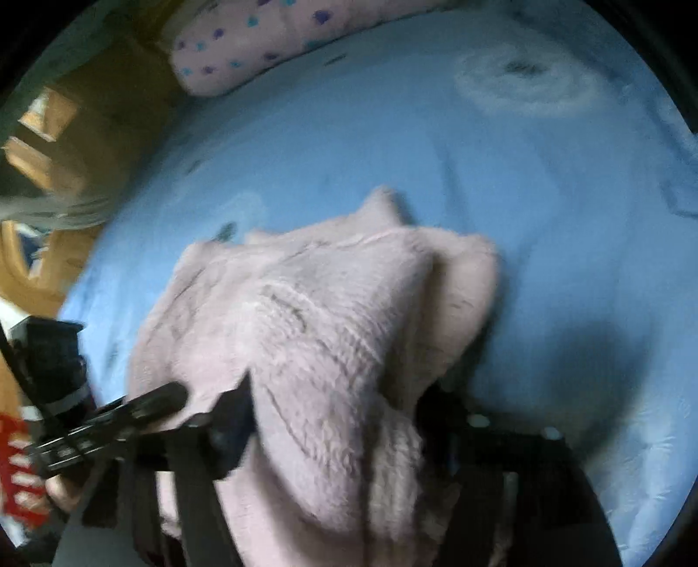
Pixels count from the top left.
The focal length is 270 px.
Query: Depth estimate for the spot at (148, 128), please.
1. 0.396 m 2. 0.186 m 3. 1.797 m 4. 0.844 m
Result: 4. 0.844 m
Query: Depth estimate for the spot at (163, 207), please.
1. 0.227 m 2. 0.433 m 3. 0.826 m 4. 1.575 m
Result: 2. 0.433 m
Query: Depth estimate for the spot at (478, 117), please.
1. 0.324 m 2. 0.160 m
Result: 2. 0.160 m
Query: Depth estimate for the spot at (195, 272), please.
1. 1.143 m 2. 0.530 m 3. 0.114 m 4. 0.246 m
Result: 4. 0.246 m
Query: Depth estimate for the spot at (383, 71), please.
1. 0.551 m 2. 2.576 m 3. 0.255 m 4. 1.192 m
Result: 3. 0.255 m
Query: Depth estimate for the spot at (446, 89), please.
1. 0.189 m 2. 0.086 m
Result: 1. 0.189 m
